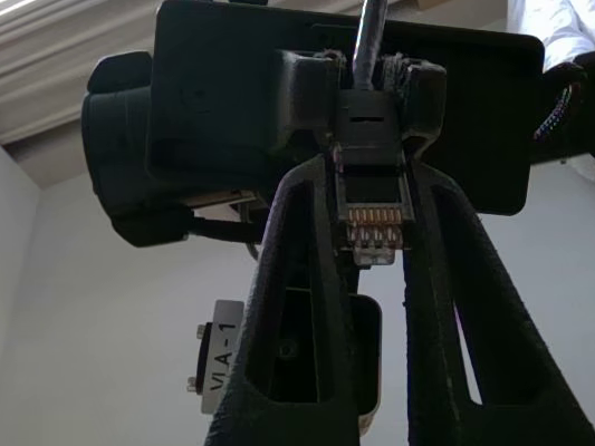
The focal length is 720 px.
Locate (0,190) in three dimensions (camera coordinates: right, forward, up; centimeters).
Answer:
(-129.3, 313.9, 14.6)

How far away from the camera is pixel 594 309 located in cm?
207.9

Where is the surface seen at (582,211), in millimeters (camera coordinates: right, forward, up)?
(911, 2314, 40)

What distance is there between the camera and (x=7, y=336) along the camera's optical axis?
9.397 feet

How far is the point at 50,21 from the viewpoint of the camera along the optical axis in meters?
2.92

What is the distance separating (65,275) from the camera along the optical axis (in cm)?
300.1

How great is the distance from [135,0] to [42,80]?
0.56 metres

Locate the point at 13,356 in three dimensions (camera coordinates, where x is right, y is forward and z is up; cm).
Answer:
(-109.3, 279.1, -50.9)

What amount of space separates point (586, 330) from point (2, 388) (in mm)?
2048

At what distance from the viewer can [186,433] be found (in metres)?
2.33

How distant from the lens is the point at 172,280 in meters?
2.80

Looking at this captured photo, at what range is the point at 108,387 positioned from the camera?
2.55m

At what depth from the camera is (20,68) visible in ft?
10.03

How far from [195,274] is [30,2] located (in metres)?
1.26

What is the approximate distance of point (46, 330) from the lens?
2.83m
